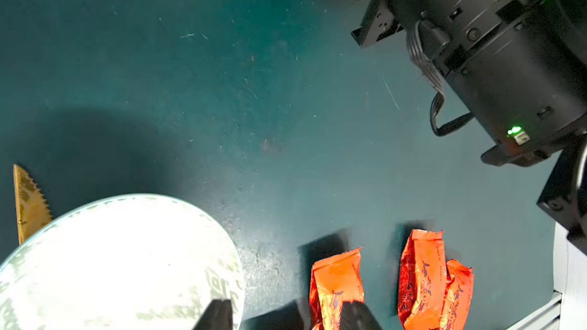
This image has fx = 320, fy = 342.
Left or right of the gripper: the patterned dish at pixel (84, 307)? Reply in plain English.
To center on the patterned dish at pixel (84, 307), the arm must translate left.
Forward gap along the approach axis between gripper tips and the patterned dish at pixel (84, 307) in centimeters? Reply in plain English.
Only counting the approach direction, the patterned dish at pixel (84, 307) is forward of the fingertip plane by 5.5 cm.
